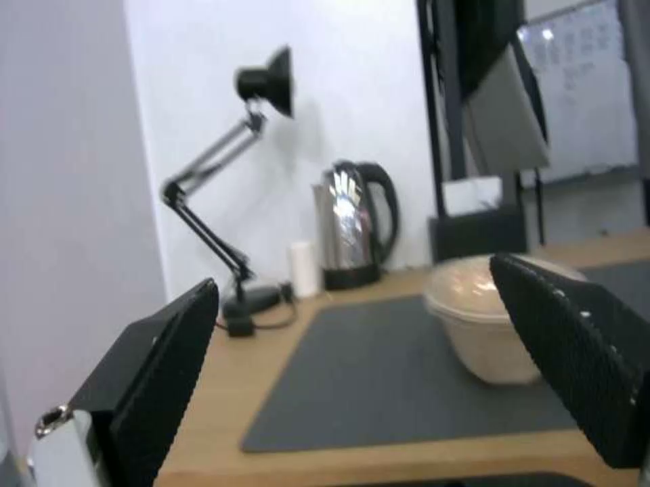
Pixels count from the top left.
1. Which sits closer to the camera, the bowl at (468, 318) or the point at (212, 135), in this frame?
The bowl at (468, 318)
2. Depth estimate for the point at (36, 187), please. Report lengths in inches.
30.9 inches
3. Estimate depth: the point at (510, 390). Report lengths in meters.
0.303 meters
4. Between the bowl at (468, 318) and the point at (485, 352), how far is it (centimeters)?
3.7 centimeters
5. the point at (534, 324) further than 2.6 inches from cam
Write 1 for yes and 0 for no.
1
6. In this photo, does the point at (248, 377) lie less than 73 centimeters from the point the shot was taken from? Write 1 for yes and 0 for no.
1
